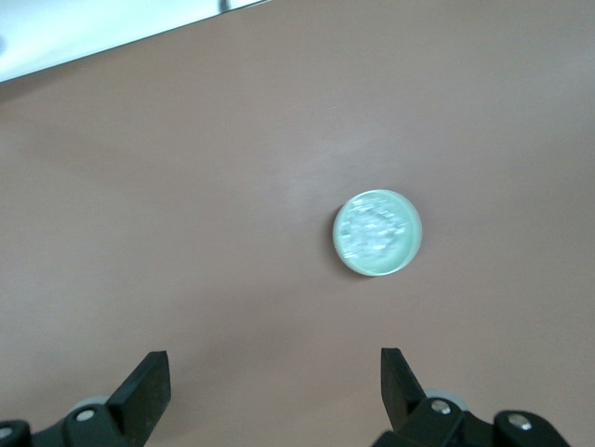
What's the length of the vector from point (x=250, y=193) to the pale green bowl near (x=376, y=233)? about 21.9 cm
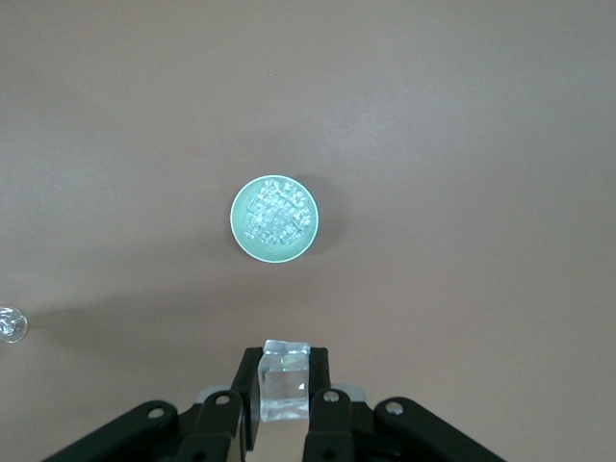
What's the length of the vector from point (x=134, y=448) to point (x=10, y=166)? about 71.8 cm
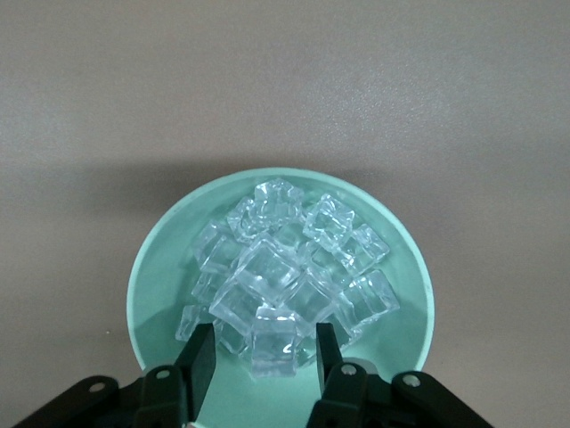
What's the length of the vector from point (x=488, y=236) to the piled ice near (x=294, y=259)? about 11.3 cm
